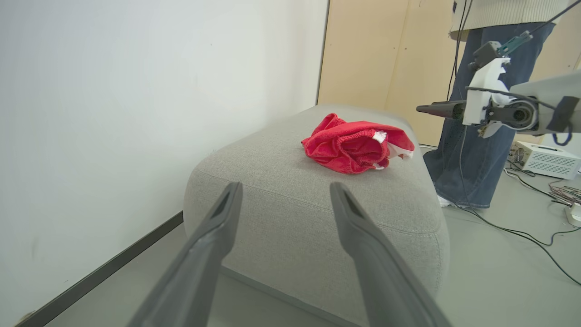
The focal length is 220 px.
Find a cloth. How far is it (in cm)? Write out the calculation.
Location: (352, 148)
Edges: (351, 173), (363, 120)
Span in the image = √((363 − 351)² + (173 − 120)²) = 54 px
Real span ≈ 10.3 cm
Depth = focal length × real span ÷ span in the image = 220 × 10.3 ÷ 54 = 42.0 cm
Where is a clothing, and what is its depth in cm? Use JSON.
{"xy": [484, 152], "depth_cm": 79.6}
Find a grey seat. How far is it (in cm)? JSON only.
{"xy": [287, 258], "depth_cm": 41.3}
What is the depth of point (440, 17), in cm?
144.0
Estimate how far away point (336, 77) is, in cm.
177.4
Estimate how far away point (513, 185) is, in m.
1.238
